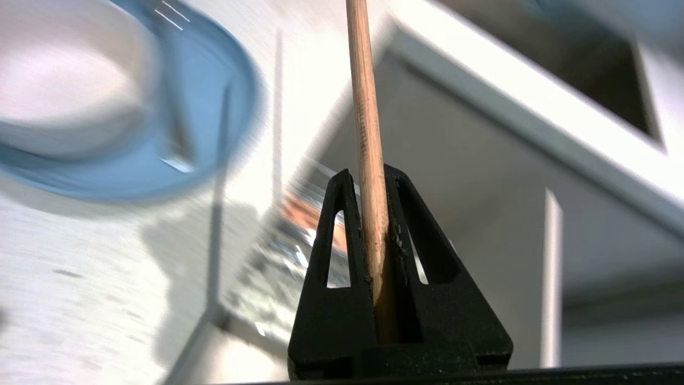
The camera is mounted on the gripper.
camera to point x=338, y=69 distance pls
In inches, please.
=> 14.8 in
